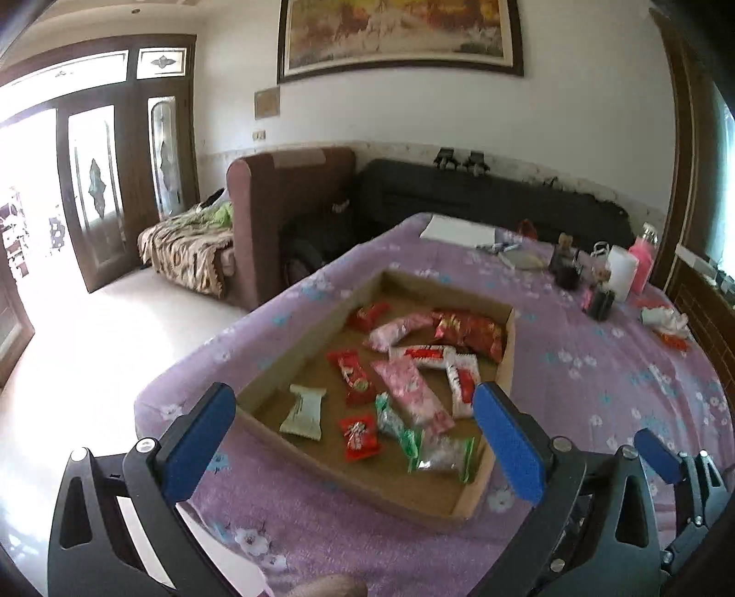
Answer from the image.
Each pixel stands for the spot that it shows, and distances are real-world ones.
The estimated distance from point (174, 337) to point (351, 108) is 6 feet.
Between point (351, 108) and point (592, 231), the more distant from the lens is point (351, 108).
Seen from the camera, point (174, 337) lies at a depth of 5 feet.
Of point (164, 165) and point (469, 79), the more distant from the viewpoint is point (164, 165).
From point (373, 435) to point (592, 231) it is 6 feet.
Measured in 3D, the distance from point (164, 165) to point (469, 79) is 10 feet.
